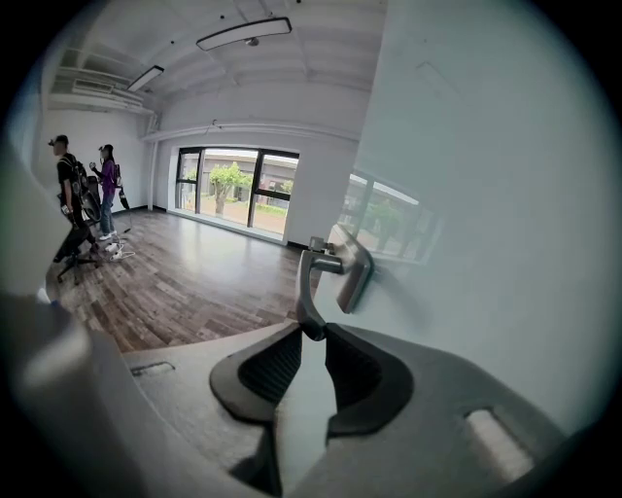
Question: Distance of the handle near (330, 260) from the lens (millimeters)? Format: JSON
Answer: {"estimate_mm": 150}

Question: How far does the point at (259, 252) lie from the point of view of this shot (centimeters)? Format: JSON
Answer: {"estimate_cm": 256.0}

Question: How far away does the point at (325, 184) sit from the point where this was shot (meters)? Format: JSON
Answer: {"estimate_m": 2.633}

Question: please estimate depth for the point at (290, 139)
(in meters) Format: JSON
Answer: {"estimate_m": 2.498}

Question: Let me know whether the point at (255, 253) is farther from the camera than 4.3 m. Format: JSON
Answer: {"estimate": false}

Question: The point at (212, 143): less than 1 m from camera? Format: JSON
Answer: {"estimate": false}

